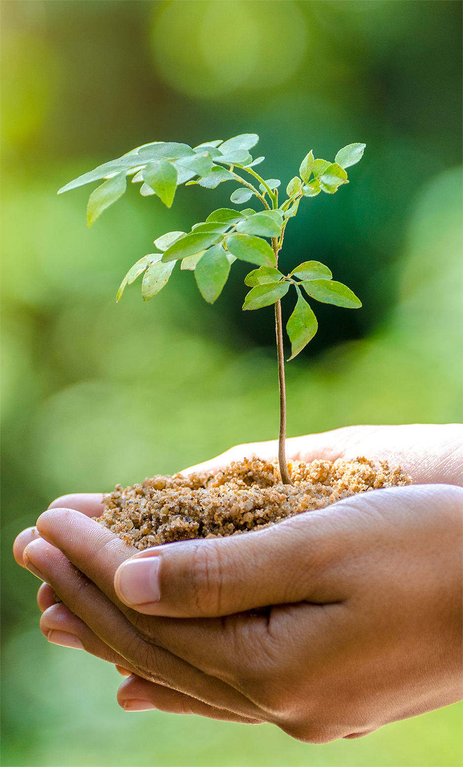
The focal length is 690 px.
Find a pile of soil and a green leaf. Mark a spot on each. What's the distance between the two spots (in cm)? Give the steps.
Pile of soil: pixel (235, 499), depth ≈ 19.4 cm
Green leaf: pixel (103, 172), depth ≈ 17.6 cm
Gap in the image plane ≈ 9.3 cm
Depth gap = 19.4 - 17.6 = 1.8 cm
Distance = √(gap in the image plane² + depth gap²) = √(9.3² + 1.8²) = 9.5 cm
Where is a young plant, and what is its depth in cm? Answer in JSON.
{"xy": [229, 231], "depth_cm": 18.4}
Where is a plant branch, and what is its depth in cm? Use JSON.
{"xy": [283, 399], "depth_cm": 21.1}
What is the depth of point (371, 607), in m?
0.161
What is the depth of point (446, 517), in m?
0.170
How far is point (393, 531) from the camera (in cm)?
16.7
